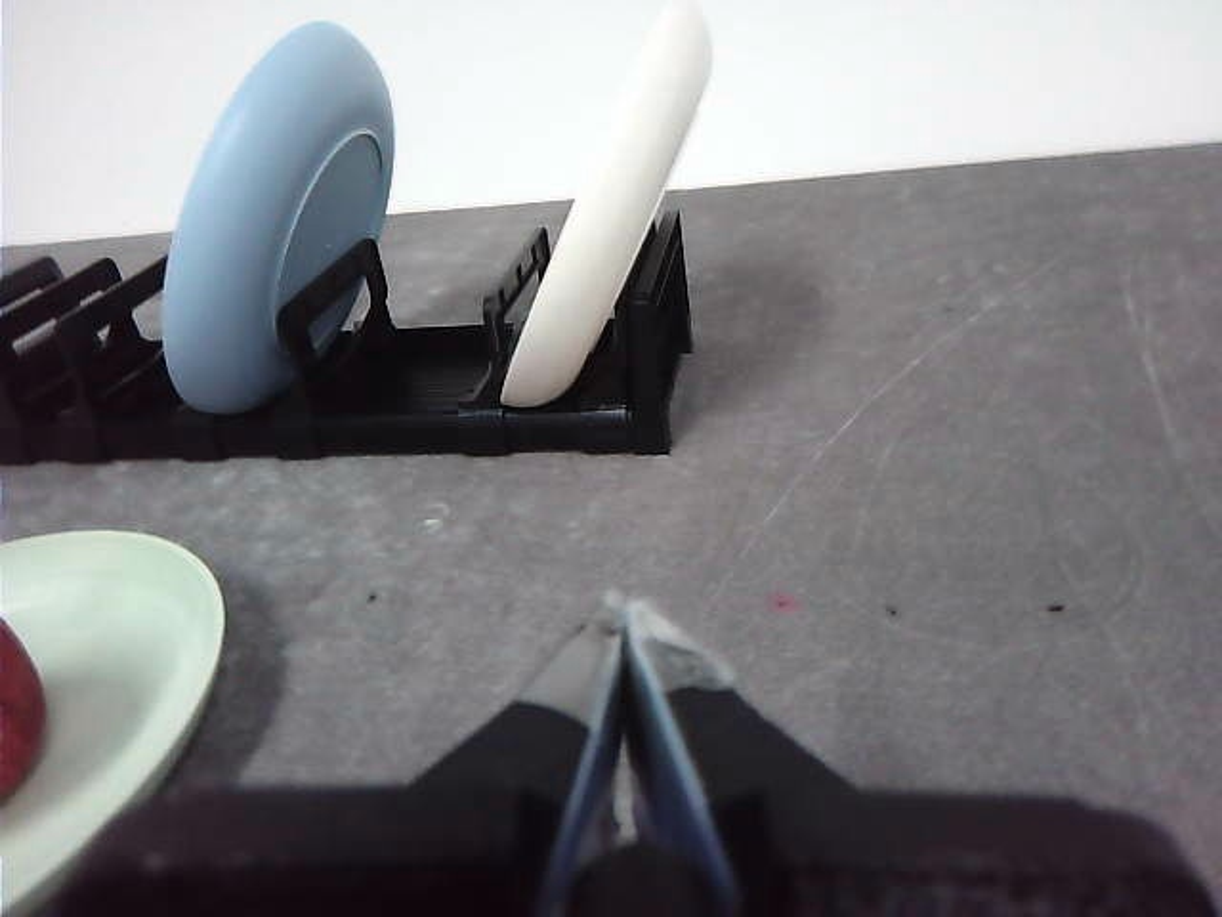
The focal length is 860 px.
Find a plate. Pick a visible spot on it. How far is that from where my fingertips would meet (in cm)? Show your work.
Where the fingertips would meet: at (625, 622), depth: about 13.4 cm
Plate: at (291, 186), depth: about 36.0 cm
Forward = object depth - fingertip depth = 36.0 - 13.4 = 22.6 cm
Right of the fingertips: about -13.9 cm
Down from the fingertips: about -13.8 cm
Total distance = sqrt(forward^2 + right^2 + down^2) = sqrt(22.6^2 + (-13.9)^2 + (-13.8)^2) = 29.9 cm
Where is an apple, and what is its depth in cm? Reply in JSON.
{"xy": [23, 705], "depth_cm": 26.5}
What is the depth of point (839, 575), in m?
0.32
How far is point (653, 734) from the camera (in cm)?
9.8
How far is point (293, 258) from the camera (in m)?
0.39
